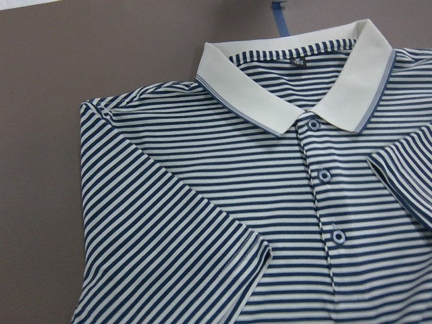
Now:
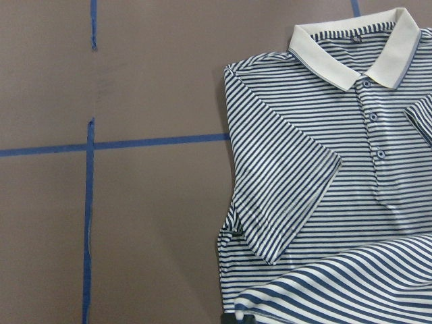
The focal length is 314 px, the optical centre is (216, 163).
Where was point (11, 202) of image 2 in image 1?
out of view
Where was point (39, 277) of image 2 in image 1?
out of view
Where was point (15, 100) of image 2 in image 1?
out of view
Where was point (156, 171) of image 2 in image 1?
out of view
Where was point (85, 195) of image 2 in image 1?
out of view
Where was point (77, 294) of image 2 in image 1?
out of view
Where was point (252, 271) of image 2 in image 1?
out of view
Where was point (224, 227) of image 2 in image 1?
out of view
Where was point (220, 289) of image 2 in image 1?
out of view
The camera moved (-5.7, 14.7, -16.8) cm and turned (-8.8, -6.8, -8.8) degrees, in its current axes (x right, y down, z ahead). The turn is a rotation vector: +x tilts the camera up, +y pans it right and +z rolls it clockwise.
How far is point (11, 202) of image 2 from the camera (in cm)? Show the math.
Match in image 1: out of view, so can't triangulate
Estimated depth ≈ 41.0 cm
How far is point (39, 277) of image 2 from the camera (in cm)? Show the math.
Match in image 1: out of view, so can't triangulate
Estimated depth ≈ 39.0 cm
